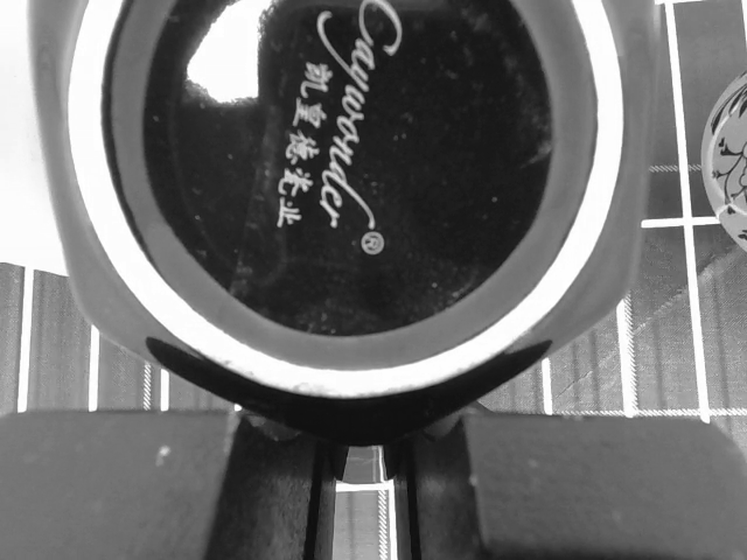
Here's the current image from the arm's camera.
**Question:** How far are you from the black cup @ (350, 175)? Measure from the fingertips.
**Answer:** 81 millimeters.

